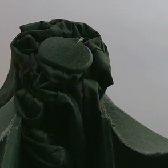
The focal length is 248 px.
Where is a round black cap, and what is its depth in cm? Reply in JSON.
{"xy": [65, 54], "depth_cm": 10.8}
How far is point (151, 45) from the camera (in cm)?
75.1
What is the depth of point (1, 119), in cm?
8.9
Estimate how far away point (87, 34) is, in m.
0.126
